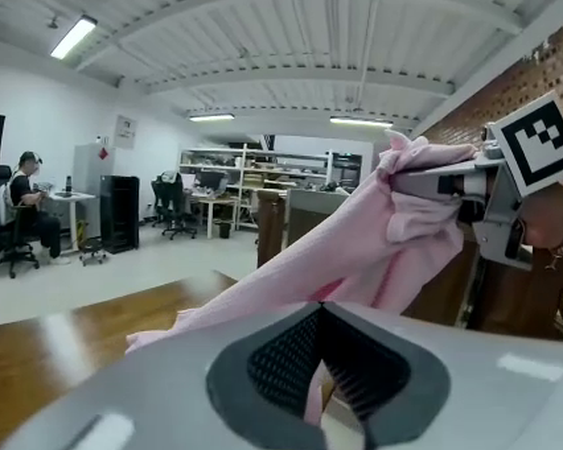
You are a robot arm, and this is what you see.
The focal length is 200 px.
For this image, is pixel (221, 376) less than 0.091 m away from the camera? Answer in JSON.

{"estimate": true}

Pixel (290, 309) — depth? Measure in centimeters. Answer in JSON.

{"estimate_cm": 9.8}

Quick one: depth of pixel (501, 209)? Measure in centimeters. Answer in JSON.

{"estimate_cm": 12.3}

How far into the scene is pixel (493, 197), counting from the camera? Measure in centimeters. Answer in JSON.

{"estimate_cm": 12.5}

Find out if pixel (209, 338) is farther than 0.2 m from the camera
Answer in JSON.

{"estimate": false}

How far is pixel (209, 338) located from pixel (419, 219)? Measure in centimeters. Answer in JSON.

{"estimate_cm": 20.6}

